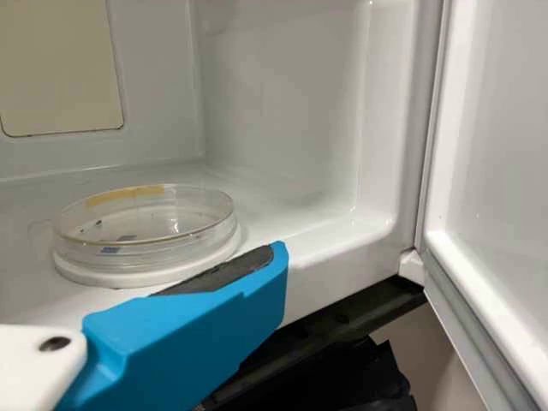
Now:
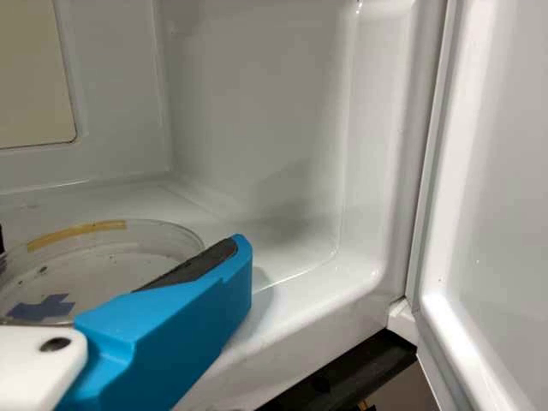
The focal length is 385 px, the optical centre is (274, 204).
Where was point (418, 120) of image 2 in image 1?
[422, 87]
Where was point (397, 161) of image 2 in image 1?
[405, 123]
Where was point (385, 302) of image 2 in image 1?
[397, 252]
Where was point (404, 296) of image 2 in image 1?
[414, 247]
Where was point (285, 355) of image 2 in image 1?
[311, 284]
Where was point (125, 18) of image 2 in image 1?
[167, 20]
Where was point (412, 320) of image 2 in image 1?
[420, 264]
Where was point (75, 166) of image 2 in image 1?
[122, 151]
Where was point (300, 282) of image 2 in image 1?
[323, 231]
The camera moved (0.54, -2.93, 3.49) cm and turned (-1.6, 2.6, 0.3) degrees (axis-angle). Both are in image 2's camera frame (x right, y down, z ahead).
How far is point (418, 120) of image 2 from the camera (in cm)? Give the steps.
Same point in image 1: (422, 87)
Lens distortion: small
Without the rotation = (422, 87) rotated by (1.6, -2.6, -0.3) degrees = (403, 76)
Shift in y = 76 - 120 = -44 px
Pixels from centre = 76 - 204 = -128 px
Depth = (focal length * move down - pixels from centre * move ahead) / shift = (385 * (-2.93) - (-128) * 3.49) / (-44) = (-1128.05 - (-446.72)) / (-44) = -681.33 / (-44) = 15.5 cm
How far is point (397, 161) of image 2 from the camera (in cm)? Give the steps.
Same point in image 1: (405, 123)
Lens distortion: small
Without the rotation = (405, 123) rotated by (1.6, -2.6, -0.3) degrees = (386, 112)
Shift in y = 112 - 161 = -49 px
Pixels from centre = 112 - 204 = -92 px
Depth = (focal length * move down - pixels from centre * move ahead) / shift = (385 * (-2.93) - (-92) * 3.49) / (-49) = (-1128.05 - (-321.08)) / (-49) = -806.97 / (-49) = 16.5 cm
